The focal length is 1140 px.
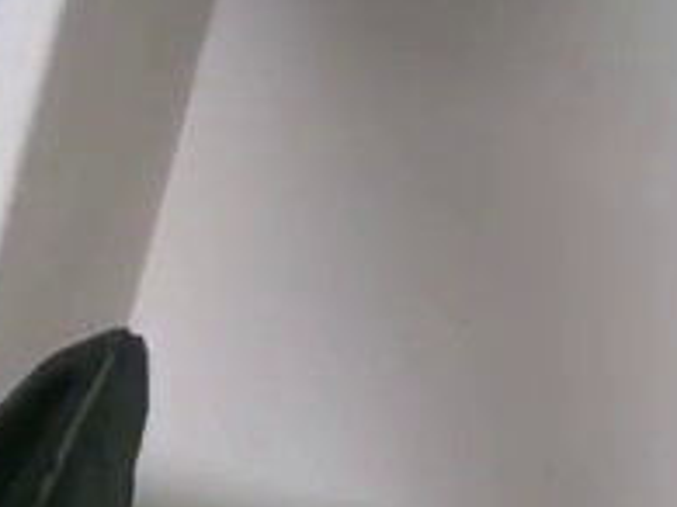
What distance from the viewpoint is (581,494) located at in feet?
1.35

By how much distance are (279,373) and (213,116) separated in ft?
0.33

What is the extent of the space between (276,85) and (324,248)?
0.213 feet

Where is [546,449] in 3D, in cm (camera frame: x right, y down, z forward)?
(7.8, 7.4, 41.7)

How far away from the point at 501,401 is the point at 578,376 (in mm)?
31

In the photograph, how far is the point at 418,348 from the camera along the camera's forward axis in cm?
42.9

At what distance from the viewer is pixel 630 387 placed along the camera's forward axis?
0.42 m

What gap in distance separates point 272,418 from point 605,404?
12.6cm

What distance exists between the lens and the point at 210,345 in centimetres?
43.8

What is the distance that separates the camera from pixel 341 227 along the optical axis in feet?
1.45

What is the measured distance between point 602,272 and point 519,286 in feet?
0.11

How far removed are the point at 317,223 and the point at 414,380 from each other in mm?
70

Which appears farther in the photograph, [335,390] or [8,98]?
[335,390]

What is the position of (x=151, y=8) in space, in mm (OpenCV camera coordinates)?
(-59, -78, 394)

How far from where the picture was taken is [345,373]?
43.0 centimetres

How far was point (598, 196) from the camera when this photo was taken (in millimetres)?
437

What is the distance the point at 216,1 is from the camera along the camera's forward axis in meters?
0.45

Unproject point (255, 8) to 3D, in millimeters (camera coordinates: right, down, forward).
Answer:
(-30, -91, 453)

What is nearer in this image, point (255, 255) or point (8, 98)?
point (8, 98)

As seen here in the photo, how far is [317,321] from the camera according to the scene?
17.12 inches
